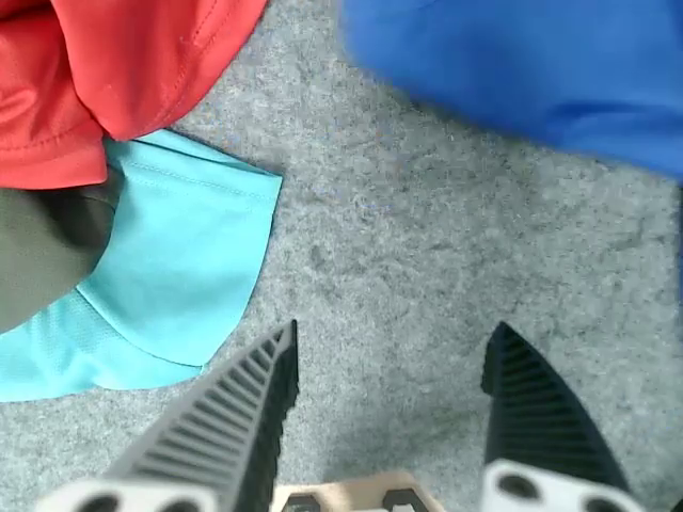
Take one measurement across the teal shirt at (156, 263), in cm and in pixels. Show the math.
Real span ~ 12.8 cm
Edges: (84, 390), (220, 152)
Apparent span = sqrt((220 - 84)**2 + (390 - 152)**2) = 274 px
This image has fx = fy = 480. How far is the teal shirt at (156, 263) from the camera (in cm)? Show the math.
Depth = focal length * real span / apparent span = 480 * 12.8 / 274 = 22.4 cm
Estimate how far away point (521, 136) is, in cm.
22.2
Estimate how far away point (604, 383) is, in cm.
24.9
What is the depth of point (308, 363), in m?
0.240
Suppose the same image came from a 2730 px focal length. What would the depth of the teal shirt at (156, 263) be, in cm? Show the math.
Depth = focal length * real span / apparent span = 2730 * 12.8 / 274 = 127.5 cm
